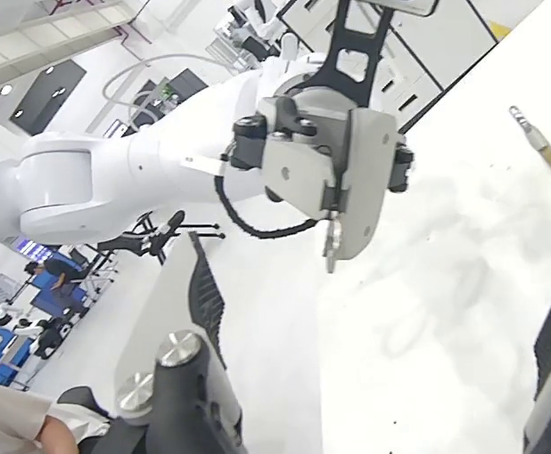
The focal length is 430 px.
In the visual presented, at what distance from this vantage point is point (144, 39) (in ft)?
20.587

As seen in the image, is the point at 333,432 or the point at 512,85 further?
the point at 512,85

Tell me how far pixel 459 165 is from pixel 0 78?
6612mm

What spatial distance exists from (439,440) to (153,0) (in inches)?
272.83

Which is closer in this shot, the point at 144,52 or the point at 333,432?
the point at 333,432

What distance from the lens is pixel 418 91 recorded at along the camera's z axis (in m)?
2.289

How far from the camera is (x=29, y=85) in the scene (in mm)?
6223

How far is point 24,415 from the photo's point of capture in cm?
128.1

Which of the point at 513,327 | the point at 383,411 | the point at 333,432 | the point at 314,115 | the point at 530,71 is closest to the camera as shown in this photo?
the point at 314,115

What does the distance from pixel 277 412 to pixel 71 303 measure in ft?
14.795

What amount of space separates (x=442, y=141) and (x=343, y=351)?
0.855ft

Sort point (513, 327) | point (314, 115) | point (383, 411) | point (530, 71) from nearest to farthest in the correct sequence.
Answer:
point (314, 115) → point (513, 327) → point (383, 411) → point (530, 71)

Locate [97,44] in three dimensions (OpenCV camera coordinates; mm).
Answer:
(-2357, -2490, 6140)

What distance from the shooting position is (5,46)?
580.9 cm

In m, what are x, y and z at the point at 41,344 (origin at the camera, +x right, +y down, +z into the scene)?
(-2.746, 1.392, 5.586)

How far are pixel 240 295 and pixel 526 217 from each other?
296.2 centimetres

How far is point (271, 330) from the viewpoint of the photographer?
2.400 m

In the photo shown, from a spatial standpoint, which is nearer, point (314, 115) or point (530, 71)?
point (314, 115)

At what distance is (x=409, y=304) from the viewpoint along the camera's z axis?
35.5 cm

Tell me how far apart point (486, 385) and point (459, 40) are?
2340 mm

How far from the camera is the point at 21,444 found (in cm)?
124.8

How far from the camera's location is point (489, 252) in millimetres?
305

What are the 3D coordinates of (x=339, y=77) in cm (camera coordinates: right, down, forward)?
(4.3, -9.8, 26.8)
